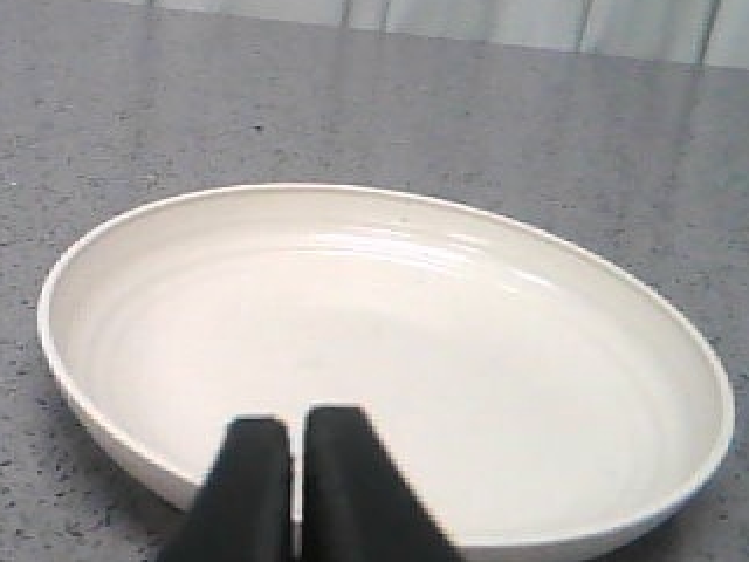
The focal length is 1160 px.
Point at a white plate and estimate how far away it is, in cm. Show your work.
Pixel: (546, 403)
Opposite edges: (43, 294), (729, 446)
Size in pixels = √((729 - 43)² + (446 - 294)²) = 703 px
True size ≈ 18.8 cm
Distance from the camera = focal length × true size / size in pixels = 1160 × 18.8 / 703 = 31.0 cm
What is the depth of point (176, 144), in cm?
53.7
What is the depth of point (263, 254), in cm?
40.2
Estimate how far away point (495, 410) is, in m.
0.339
